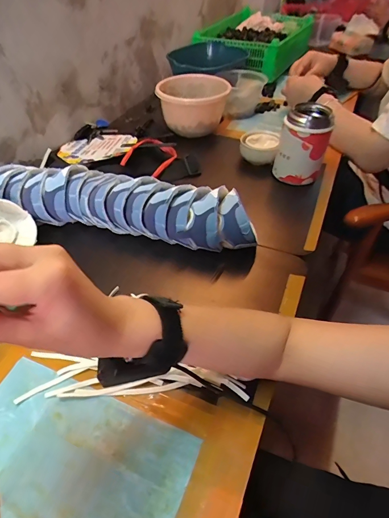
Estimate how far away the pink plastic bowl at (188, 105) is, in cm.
85.5
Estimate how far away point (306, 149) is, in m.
0.64
